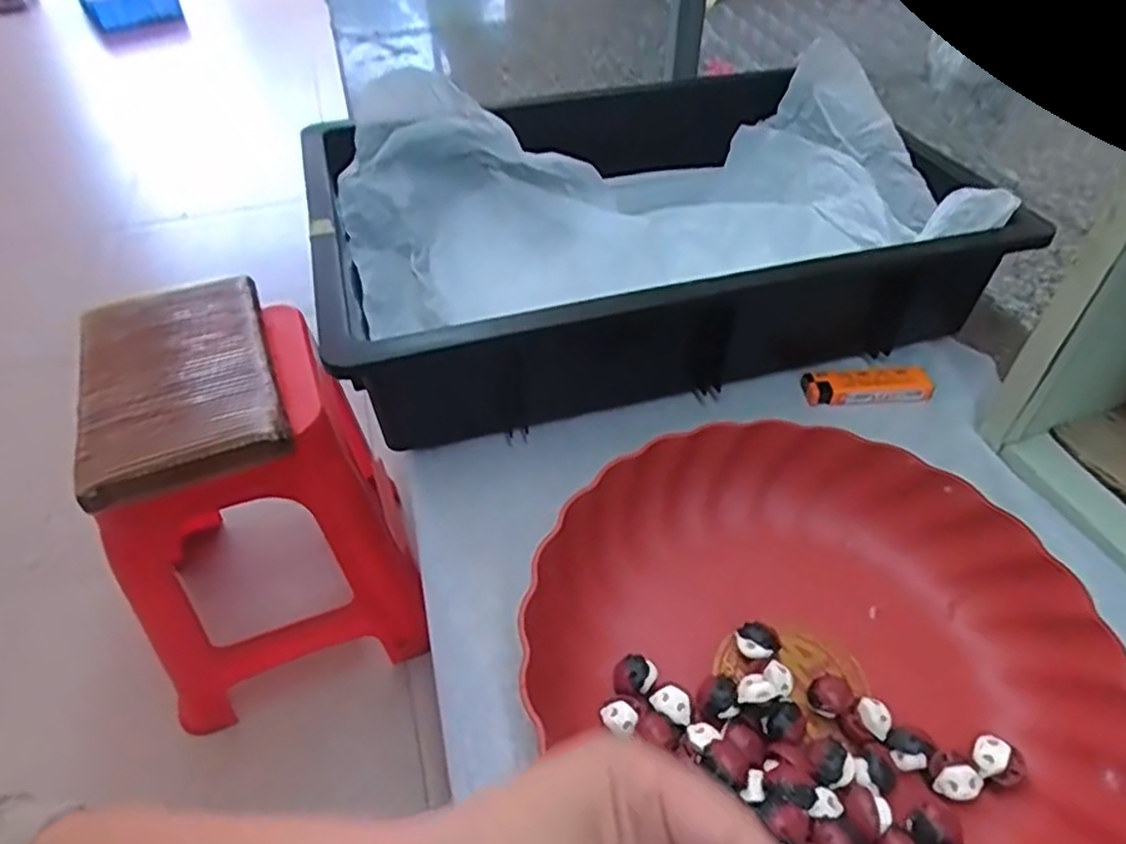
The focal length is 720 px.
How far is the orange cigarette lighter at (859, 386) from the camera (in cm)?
47.5
